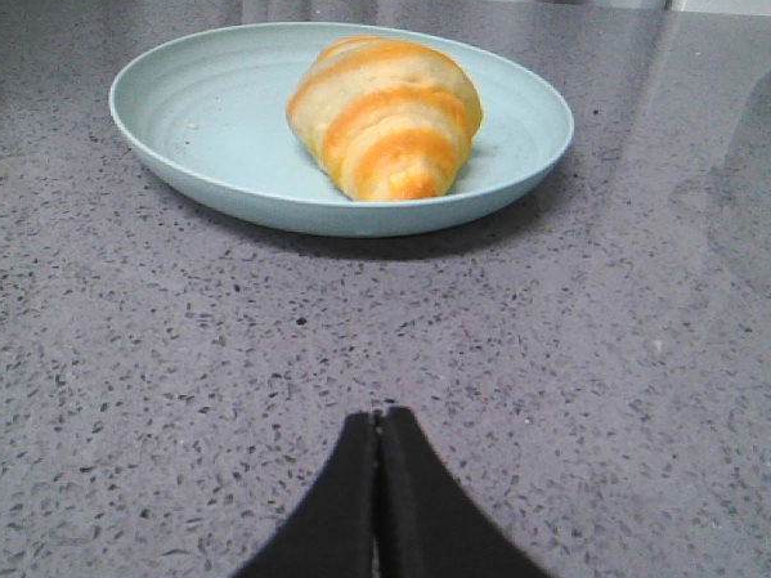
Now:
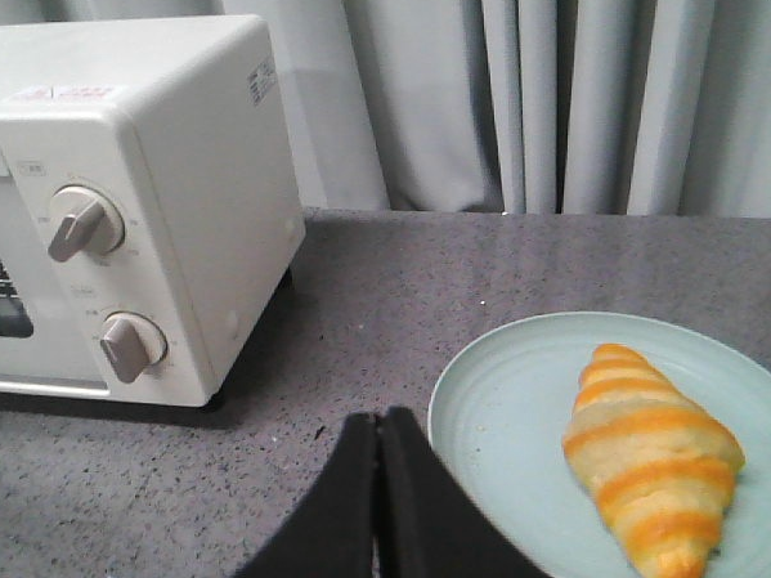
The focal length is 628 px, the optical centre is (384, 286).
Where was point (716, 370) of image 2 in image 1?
hidden
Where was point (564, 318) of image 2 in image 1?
[299, 30]
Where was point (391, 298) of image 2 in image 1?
[91, 36]
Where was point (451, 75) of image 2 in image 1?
out of view
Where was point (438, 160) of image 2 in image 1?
out of view
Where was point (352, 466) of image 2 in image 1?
on the gripper
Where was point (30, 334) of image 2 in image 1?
out of view
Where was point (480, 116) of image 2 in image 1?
out of view
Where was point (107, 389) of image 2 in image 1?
out of view
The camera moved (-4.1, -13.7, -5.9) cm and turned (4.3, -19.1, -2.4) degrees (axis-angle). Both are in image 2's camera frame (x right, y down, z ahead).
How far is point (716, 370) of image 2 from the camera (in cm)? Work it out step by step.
Same point in image 1: hidden, so can't triangulate
Depth by eye: about 37.8 cm
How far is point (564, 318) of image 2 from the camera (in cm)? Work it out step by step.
Same point in image 1: (299, 30)
Lens distortion: small
Corrected for the turn = (299, 30) rotated by (-4.3, 19.1, 2.4) degrees = (520, 82)
Shift in y = 82 - 318 = -236 px
Pixels from centre = 82 - 286 = -204 px
Depth = (focal length * move down - pixels from centre * move ahead) / shift = (628 * (-13.7) - (-204) * (-5.9)) / (-236) = (-8603.6 - 1203.6) / (-236) = -9807.2 / (-236) = 41.6 cm
